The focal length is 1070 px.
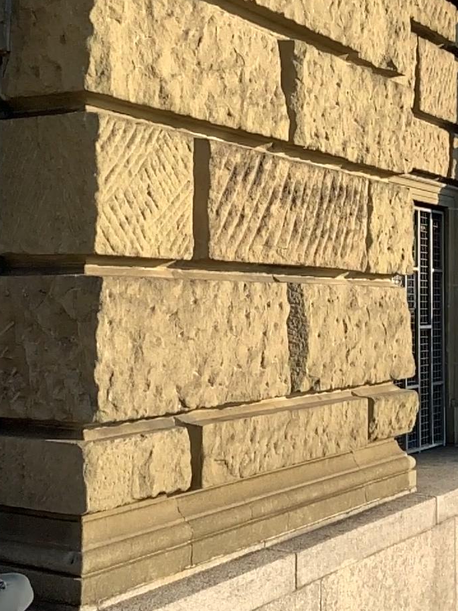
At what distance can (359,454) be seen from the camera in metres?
4.76

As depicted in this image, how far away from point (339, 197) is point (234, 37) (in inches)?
39.2

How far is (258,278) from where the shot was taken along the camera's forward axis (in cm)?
406

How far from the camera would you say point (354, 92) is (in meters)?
4.88

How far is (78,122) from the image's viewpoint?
3391mm

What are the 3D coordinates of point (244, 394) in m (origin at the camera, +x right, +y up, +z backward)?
(0.06, -0.32, -3.99)

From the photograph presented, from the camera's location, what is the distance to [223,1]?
3.91 meters

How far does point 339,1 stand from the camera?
4.77 m

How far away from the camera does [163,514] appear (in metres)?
3.61

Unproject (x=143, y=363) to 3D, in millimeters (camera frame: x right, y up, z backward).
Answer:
(-270, -184, -3469)

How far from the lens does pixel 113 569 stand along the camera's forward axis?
342 centimetres

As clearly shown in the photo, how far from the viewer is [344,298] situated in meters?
4.66

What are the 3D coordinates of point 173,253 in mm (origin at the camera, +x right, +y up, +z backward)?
(-184, 176, -3604)
